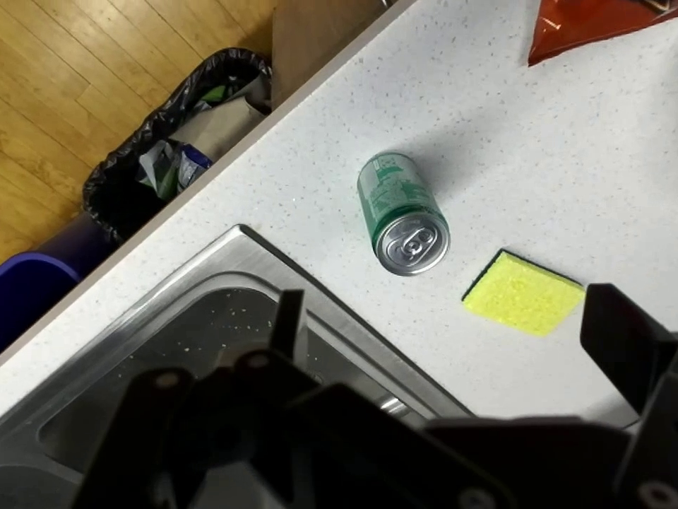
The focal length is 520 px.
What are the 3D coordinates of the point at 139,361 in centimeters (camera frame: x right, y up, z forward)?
(-20.8, -11.2, 54.3)

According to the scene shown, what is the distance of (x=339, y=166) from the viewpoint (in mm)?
441

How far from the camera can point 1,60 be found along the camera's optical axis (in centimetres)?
123.1

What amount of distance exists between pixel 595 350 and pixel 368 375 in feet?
1.39

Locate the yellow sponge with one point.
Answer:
(523,293)

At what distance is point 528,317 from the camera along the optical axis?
546 millimetres

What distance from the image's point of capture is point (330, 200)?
0.46 m

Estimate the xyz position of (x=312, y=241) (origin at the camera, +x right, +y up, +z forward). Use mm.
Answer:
(-25, 12, 481)

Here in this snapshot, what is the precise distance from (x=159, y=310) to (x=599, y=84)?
1.438ft

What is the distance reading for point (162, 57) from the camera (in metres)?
1.24

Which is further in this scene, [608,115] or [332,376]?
[332,376]

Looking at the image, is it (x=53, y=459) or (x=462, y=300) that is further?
(x=53, y=459)

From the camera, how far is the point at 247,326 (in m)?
0.53

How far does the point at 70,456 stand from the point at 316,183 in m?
0.48

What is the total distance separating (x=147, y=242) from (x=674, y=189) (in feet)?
1.60

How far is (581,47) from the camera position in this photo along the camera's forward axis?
15.83 inches

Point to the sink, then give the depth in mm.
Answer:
(258,262), 482 mm

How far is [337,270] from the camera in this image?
503 mm

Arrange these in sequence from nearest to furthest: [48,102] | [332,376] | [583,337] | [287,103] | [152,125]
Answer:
1. [583,337]
2. [287,103]
3. [332,376]
4. [152,125]
5. [48,102]
